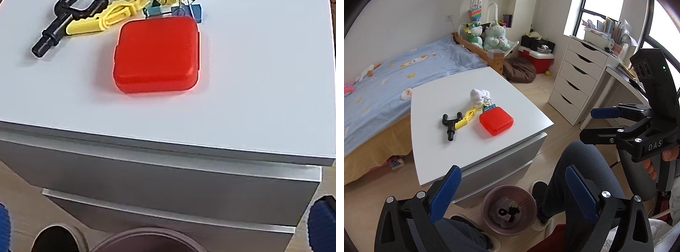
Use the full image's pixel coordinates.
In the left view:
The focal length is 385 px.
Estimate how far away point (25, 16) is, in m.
0.380
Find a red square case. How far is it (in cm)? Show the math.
Position in the image: (156, 55)
Opposite edges: (113, 58), (199, 53)
Size in pixels = √((199 - 113)² + (58 - 53)²) = 86 px
Physical size ≈ 6.5 cm
Distance from the camera = focal length × physical size / size in pixels = 385 × 6.5 / 86 = 29.1 cm
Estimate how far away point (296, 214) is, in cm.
34.6
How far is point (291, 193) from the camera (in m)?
0.302
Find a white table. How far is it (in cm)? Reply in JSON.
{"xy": [249, 118], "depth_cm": 26.0}
